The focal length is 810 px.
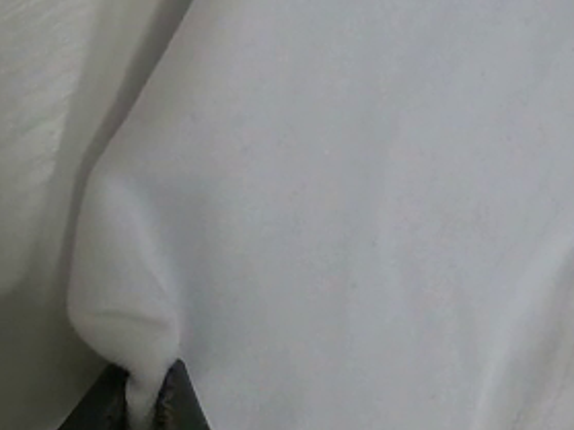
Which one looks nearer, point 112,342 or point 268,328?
point 112,342

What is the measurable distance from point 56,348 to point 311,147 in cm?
6.2

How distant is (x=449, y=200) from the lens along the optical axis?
7.89 inches

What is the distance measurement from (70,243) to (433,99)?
9.1 cm

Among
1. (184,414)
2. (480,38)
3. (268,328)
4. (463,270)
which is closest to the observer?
(184,414)

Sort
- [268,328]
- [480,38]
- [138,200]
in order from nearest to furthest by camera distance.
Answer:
[138,200]
[268,328]
[480,38]

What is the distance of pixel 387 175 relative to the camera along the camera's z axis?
0.590 ft

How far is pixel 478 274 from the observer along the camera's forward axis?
22.0 centimetres

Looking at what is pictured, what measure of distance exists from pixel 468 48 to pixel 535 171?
0.051 m

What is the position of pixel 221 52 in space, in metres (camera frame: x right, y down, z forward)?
(-0.011, -0.027, 0.135)

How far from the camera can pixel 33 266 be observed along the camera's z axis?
126mm

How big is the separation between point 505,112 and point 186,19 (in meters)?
0.101

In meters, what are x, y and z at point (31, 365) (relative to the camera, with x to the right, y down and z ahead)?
(-0.043, 0.025, 0.131)

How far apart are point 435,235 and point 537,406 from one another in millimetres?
100

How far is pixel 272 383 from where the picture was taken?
0.571ft

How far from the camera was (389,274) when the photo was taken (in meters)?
0.191

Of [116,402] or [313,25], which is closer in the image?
[116,402]

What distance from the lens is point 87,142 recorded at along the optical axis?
126mm

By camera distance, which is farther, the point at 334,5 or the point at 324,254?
the point at 324,254

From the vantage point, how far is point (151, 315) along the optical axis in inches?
5.51

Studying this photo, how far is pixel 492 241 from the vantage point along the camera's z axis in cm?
22.1

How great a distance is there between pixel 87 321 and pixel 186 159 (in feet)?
0.105

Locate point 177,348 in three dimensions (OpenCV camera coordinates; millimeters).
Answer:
(-20, 25, 149)
